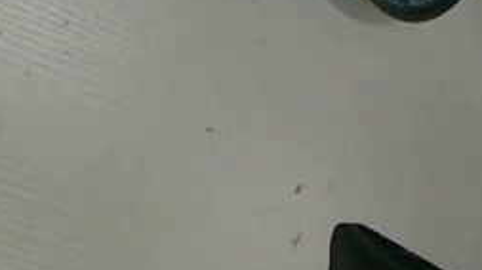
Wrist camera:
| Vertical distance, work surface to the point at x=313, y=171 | 0.0 cm. |
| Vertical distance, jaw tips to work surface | 11.6 cm. |
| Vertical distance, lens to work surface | 23.3 cm. |
